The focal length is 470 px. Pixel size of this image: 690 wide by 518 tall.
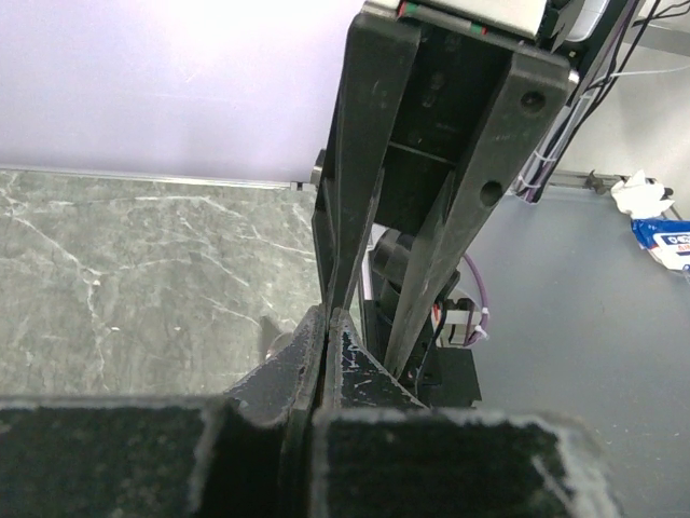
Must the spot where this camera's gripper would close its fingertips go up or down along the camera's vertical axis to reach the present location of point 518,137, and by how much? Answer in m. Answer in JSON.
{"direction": "up", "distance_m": 0.059}

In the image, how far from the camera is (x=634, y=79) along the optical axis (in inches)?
34.10

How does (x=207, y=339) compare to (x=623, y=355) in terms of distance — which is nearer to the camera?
(x=207, y=339)

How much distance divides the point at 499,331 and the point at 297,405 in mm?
546

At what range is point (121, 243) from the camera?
0.603m

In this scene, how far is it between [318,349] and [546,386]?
50.6 centimetres

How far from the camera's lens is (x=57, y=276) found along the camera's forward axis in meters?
0.554

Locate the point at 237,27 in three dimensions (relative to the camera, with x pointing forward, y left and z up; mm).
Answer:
(593, 136, 294)

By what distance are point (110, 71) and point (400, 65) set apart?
613mm

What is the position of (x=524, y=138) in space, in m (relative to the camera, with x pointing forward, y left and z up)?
(0.154, -0.060, 0.040)

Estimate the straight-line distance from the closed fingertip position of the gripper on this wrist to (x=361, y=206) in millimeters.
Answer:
41

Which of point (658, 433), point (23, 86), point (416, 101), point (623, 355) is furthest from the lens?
point (23, 86)

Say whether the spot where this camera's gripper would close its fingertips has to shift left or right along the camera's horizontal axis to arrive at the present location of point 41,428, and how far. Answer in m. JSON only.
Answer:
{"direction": "left", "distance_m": 0.018}

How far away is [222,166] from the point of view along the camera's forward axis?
2.453 ft

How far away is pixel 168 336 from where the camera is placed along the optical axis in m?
0.521

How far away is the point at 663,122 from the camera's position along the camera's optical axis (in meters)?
0.938

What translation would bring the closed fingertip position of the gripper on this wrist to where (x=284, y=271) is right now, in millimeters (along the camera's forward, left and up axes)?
(456, 75, 2)

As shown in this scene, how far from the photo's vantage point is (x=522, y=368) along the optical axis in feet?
1.790

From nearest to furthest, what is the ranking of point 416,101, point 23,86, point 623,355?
point 416,101 < point 623,355 < point 23,86

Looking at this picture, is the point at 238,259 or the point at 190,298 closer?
the point at 190,298

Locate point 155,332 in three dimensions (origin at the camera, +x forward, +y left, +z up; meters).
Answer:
(0.521, 0.211, -0.083)

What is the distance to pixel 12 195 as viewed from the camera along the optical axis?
0.634 m

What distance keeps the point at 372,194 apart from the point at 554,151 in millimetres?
653

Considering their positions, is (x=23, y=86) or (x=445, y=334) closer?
(x=445, y=334)

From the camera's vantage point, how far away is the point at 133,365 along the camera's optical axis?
0.492m

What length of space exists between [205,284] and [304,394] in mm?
521

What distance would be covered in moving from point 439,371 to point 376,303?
0.354 ft
